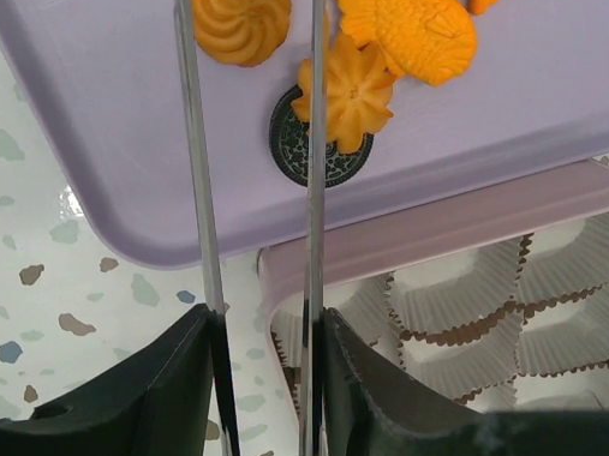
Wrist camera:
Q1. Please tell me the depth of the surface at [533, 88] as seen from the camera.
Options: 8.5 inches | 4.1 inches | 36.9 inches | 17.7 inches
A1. 8.5 inches

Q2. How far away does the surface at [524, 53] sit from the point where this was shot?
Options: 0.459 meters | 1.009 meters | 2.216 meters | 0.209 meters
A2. 0.209 meters

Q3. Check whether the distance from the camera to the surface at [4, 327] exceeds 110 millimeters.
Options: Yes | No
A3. Yes

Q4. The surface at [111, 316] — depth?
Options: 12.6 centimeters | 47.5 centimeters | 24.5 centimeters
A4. 24.5 centimeters

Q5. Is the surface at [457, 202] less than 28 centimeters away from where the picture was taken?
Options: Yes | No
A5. Yes

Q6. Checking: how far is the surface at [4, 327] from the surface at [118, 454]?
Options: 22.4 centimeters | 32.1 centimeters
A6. 22.4 centimeters

